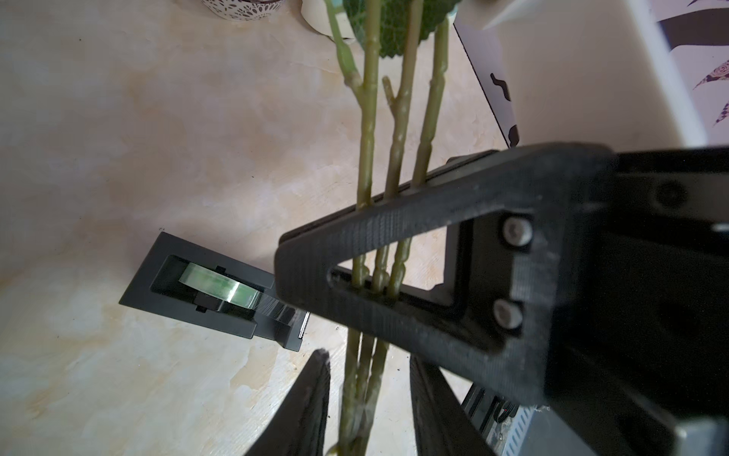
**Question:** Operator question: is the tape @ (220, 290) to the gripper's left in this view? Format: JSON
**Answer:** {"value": true}

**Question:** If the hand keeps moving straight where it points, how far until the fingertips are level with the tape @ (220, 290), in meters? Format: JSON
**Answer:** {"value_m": 0.060}

